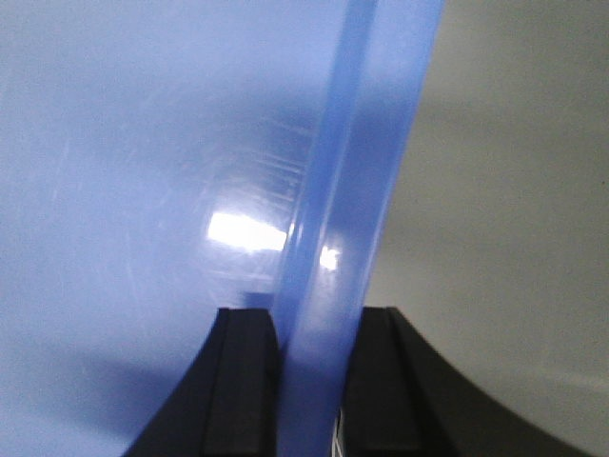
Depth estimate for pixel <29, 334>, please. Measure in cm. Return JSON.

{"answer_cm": 15.9}

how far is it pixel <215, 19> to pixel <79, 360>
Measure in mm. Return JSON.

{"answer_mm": 125}

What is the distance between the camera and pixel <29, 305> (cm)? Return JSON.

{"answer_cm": 15.9}

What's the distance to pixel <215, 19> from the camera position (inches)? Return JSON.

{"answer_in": 6.4}

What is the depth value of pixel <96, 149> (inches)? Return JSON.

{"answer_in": 6.3}

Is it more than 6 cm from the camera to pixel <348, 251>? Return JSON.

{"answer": true}

